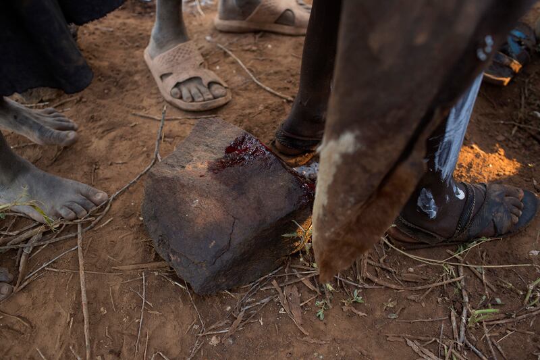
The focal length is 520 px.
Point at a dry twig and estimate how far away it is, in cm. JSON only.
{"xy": [141, 312], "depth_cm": 75.7}
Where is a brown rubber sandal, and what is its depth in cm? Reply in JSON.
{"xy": [183, 71], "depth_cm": 112.5}
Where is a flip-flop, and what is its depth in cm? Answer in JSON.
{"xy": [472, 220], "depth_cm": 82.5}
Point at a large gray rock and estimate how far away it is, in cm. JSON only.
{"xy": [223, 207], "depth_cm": 74.5}
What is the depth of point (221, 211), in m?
0.741
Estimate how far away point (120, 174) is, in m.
0.958
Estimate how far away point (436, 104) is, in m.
0.482
